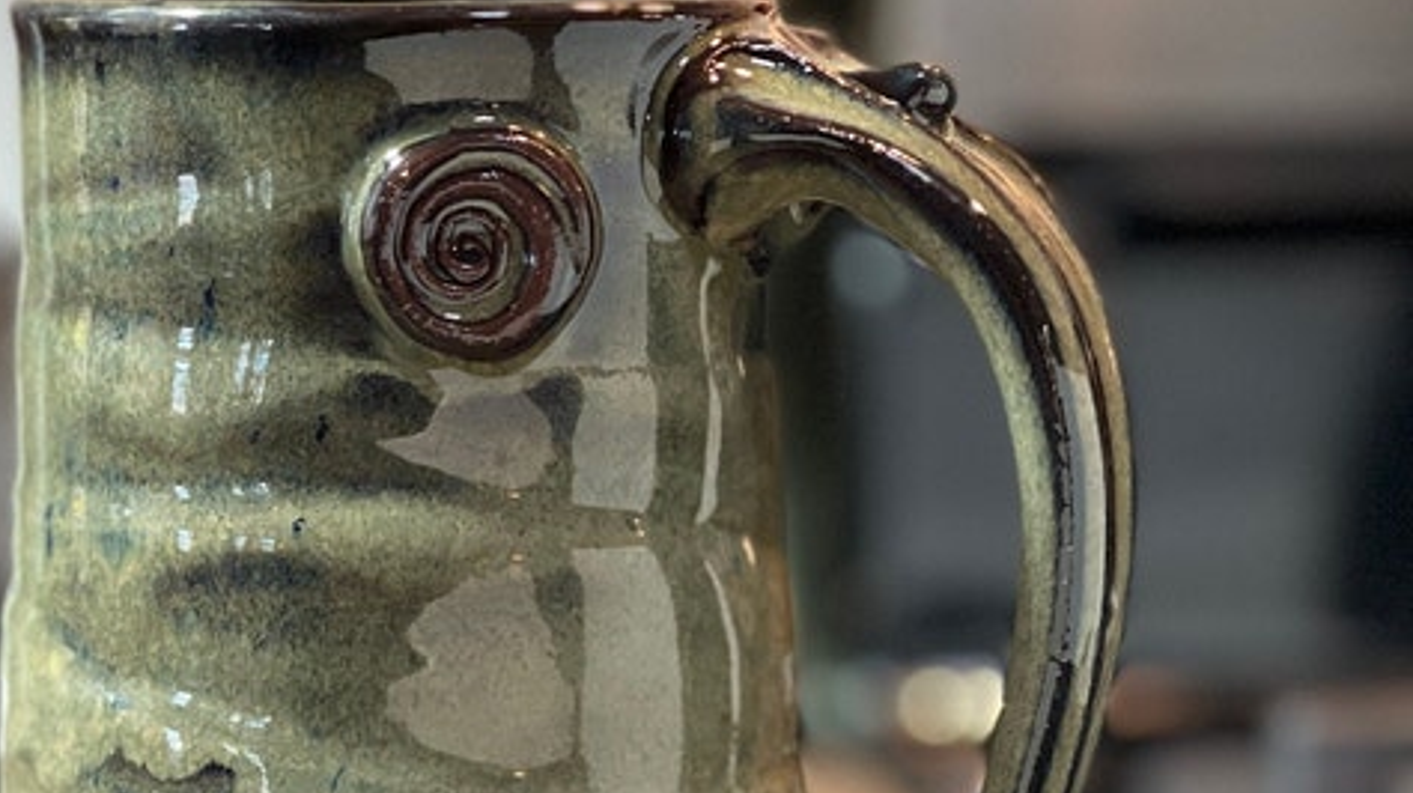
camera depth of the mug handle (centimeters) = 50
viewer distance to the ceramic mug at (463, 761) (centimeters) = 50
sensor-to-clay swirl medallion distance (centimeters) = 49
